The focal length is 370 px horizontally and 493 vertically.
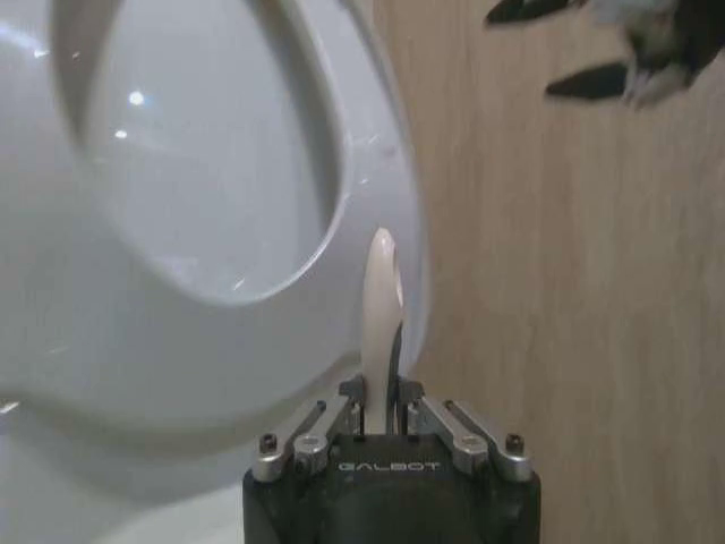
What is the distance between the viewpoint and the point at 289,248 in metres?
0.34

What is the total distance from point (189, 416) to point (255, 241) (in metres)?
0.13

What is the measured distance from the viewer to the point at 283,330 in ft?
0.82

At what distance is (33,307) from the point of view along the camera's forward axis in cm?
16.9

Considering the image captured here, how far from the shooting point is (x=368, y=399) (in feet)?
0.58

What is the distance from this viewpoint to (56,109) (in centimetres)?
19.3

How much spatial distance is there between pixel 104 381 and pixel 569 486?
1.998 ft

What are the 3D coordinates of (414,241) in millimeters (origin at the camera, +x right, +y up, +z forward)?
(44, 25, 346)

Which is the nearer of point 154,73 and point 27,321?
point 27,321

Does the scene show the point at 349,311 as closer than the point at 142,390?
No

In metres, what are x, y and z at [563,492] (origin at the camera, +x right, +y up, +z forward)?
(0.303, -0.248, 0.563)

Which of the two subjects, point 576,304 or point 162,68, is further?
point 576,304

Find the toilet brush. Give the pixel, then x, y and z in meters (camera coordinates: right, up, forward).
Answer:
(378,285), at (0.006, -0.003, 0.185)

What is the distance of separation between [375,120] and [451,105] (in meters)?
0.45

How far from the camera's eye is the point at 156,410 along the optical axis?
0.724ft

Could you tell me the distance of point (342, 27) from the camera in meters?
0.40

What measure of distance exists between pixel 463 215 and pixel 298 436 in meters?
0.65

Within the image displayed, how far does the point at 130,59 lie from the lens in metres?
0.30
